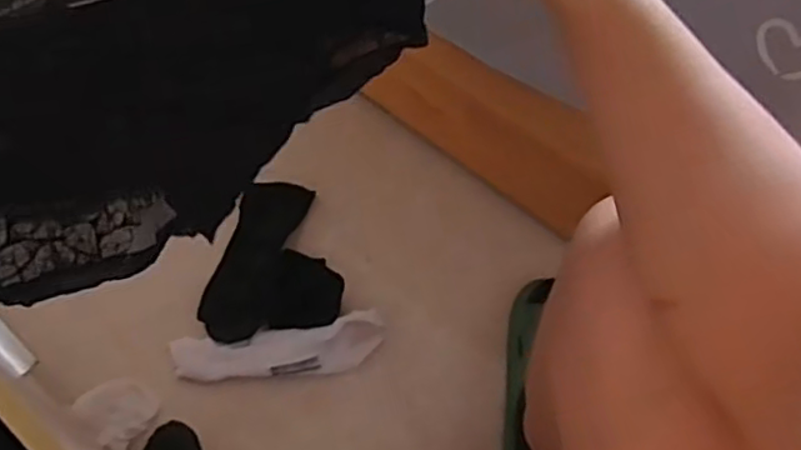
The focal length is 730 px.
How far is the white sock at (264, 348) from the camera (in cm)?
75.1
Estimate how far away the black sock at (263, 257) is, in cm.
80.1
